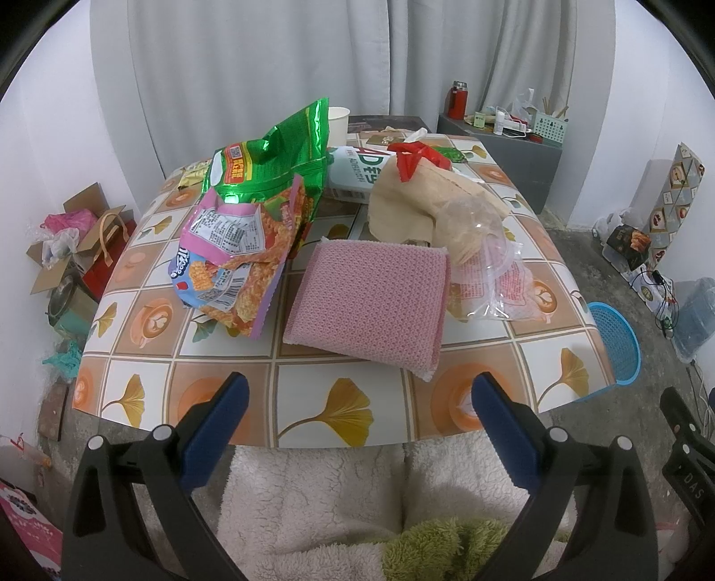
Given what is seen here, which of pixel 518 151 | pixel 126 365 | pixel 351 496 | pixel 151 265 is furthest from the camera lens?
pixel 518 151

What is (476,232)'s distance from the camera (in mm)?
224

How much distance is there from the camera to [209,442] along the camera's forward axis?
0.233 feet

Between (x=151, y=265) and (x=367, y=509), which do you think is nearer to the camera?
(x=367, y=509)

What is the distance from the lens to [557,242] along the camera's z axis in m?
1.024

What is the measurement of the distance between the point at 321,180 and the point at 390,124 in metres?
0.772

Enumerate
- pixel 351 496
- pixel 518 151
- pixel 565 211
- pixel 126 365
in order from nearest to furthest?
pixel 351 496 < pixel 126 365 < pixel 518 151 < pixel 565 211

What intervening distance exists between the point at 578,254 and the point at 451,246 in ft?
4.073

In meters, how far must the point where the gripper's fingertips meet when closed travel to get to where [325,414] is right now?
0.068

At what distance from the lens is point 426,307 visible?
0.173 metres

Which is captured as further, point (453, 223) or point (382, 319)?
point (453, 223)

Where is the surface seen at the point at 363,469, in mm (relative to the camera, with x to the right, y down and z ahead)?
(5, 129, 182)

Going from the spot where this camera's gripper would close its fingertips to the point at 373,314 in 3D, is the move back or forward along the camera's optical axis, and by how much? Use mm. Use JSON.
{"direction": "forward", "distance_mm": 48}

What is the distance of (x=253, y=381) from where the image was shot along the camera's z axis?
0.194 metres

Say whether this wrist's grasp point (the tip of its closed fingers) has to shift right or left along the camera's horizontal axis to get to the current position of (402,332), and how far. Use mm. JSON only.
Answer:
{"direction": "right", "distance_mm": 29}

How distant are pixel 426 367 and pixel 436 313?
0.115ft

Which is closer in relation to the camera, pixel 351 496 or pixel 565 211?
pixel 351 496

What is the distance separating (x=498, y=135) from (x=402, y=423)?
114.1cm

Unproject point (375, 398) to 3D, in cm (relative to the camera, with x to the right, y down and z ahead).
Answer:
(1.3, 6.8, 18.3)

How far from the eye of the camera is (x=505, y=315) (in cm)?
21.7

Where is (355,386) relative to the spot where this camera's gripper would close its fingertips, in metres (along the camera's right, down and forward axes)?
(-0.001, 0.026, 0.059)

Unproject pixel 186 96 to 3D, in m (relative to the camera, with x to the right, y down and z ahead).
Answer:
(-0.763, -0.914, 0.789)

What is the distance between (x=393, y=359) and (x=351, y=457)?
3.27 inches

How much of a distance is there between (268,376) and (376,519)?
5.82 inches

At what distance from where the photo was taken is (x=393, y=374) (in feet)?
0.634

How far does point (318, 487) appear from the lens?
0.159 meters

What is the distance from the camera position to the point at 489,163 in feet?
1.487
